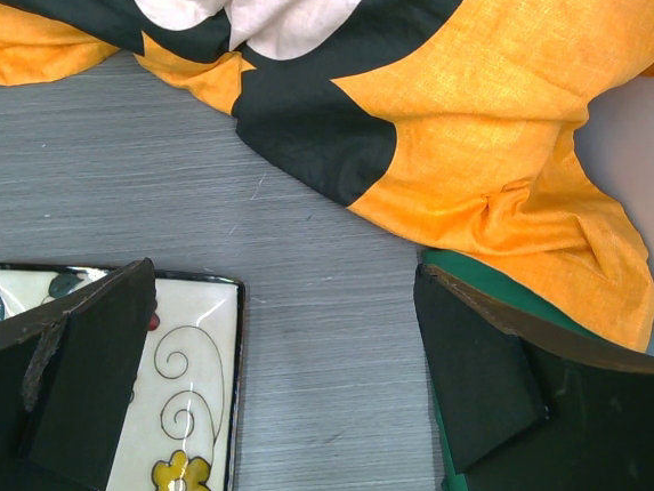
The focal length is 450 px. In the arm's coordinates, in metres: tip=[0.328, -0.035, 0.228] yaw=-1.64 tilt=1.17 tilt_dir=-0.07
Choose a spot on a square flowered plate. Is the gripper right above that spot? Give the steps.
Square flowered plate: pixel (176, 449)
Spot straight below the gripper: (285, 321)
Gap right in the image ≈ -0.078 m
Gap up in the image ≈ -0.092 m
Image right, in the arm's axes = (cos(yaw), sin(yaw)) = (cos(-1.64), sin(-1.64)) = (-0.069, -0.998)
Image up, in the arm's axes = (-sin(yaw), cos(yaw)) = (0.998, -0.069)
Move = gap right × image right + gap up × image up = -0.078 × (-0.069, -0.998) + (-0.092) × (0.998, -0.069) = (-0.086, 0.084) m
New position = tip + move = (0.328, -0.035) + (-0.086, 0.084) = (0.242, 0.049) m
Length of the move = √((-0.086)² + 0.084²) = 0.120 m
Lined up (within 0.02 m)? 0.120 ≥ 0.02, so no
